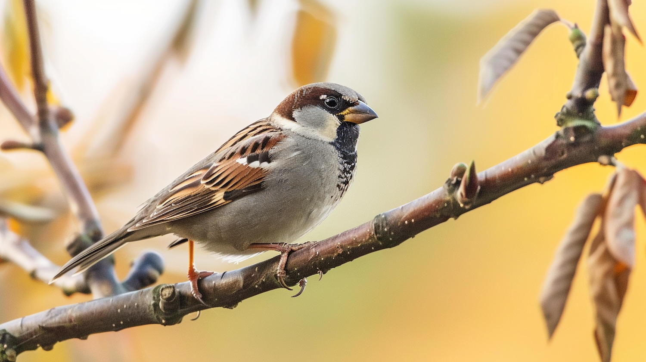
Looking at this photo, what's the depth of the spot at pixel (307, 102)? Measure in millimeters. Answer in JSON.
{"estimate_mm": 360}
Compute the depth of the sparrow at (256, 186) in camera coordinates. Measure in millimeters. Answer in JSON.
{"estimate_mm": 336}
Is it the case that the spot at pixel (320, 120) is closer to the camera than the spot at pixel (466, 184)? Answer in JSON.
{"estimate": false}
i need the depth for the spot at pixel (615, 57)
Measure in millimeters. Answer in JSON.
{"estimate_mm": 211}
